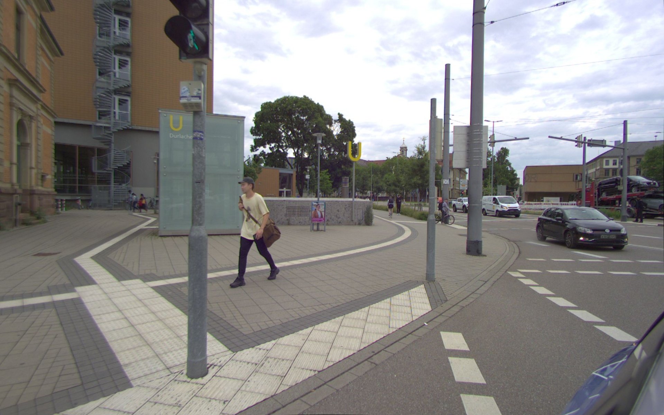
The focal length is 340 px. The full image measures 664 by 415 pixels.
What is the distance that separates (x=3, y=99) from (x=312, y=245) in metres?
13.5

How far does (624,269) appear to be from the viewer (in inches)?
311

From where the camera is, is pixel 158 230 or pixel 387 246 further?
pixel 158 230

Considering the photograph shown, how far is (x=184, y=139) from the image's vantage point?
11.9 m

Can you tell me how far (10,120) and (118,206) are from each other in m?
20.5

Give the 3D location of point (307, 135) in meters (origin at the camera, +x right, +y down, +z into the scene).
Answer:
(-3.46, -11.37, 59.62)

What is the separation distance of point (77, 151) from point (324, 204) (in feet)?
107

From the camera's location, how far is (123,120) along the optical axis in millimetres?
30871

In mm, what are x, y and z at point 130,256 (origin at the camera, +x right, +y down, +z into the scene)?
(-4491, 1154, 7811)

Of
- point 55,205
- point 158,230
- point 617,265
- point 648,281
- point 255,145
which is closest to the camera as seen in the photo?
point 648,281

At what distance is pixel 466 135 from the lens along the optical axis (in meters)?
10.4

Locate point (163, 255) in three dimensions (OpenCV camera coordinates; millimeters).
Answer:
(-3809, 1152, 7971)

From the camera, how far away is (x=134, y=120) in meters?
32.8

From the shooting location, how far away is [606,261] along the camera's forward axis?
8.96 m

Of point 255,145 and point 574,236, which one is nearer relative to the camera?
point 574,236

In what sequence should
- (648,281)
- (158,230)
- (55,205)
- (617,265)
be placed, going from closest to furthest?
(648,281) < (617,265) < (158,230) < (55,205)

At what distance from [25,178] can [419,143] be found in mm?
29046

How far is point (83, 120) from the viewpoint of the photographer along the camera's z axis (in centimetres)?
3093

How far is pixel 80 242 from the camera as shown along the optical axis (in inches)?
418

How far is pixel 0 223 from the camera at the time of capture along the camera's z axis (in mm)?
12482

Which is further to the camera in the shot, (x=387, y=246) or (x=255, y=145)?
(x=255, y=145)

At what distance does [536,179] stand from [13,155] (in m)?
71.0

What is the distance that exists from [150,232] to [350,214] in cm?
990
